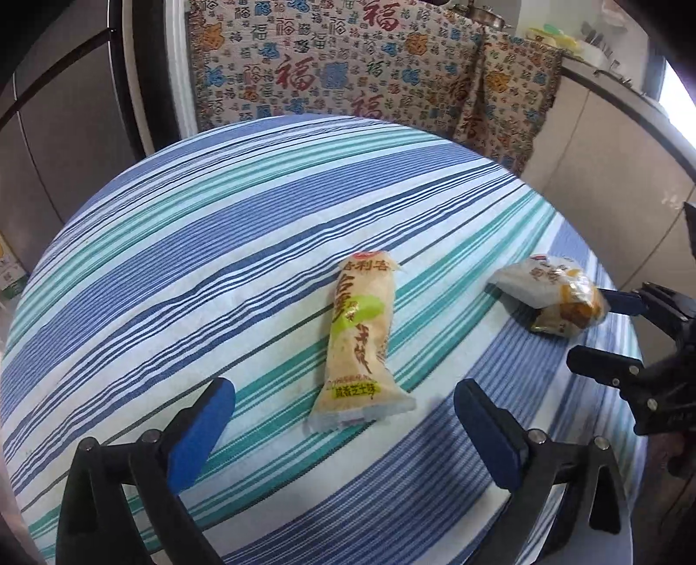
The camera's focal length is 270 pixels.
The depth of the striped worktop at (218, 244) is 16.7 cm.
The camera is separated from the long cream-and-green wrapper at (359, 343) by 10.9 cm.
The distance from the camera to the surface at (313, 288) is 15.3 cm.
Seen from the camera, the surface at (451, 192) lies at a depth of 23.9 cm.
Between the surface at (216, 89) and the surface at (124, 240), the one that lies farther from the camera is the surface at (216, 89).
